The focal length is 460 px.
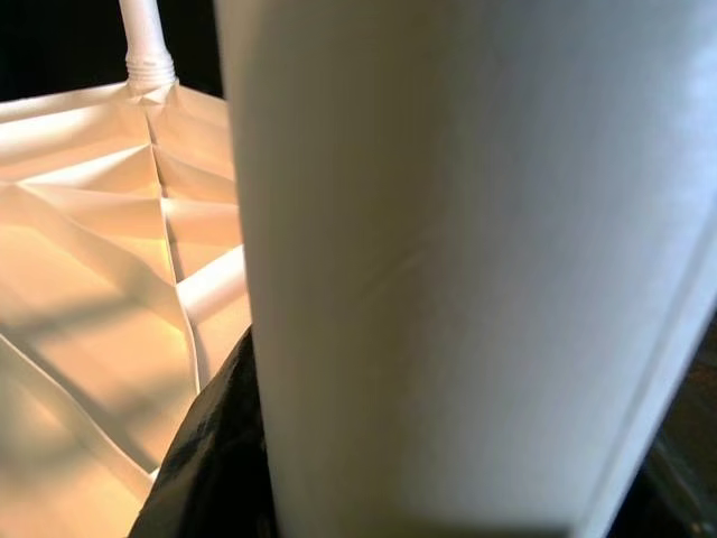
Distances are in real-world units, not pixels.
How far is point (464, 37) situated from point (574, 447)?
47 mm

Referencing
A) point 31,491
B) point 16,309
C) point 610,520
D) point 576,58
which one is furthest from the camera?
point 16,309

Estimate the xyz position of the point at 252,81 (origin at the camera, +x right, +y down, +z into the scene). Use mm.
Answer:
(-12, -19, 48)

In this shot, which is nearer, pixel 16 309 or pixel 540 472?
pixel 540 472

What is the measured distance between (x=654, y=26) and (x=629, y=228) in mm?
18

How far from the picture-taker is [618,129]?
0.134 ft

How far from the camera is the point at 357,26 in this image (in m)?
0.04

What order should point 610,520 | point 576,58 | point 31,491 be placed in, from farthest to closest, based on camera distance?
point 31,491
point 610,520
point 576,58

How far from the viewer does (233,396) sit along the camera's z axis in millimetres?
65

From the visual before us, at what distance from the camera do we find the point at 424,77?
4.0 cm

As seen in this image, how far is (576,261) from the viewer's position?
45 millimetres

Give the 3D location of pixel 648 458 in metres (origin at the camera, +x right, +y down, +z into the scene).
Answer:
(0.038, 0.027, 0.060)

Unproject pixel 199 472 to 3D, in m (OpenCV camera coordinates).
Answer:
(-0.021, 0.027, 0.057)

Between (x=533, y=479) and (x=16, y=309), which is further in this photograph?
(x=16, y=309)

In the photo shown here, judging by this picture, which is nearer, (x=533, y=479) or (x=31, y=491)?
(x=533, y=479)

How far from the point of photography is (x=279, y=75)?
4.5 cm

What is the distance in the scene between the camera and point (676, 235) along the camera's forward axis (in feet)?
0.15

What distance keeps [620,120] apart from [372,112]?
2.3 cm

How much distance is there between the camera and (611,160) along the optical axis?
42mm

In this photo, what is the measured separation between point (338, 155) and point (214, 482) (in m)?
0.04

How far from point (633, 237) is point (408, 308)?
0.93 inches

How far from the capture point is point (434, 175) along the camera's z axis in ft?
0.14
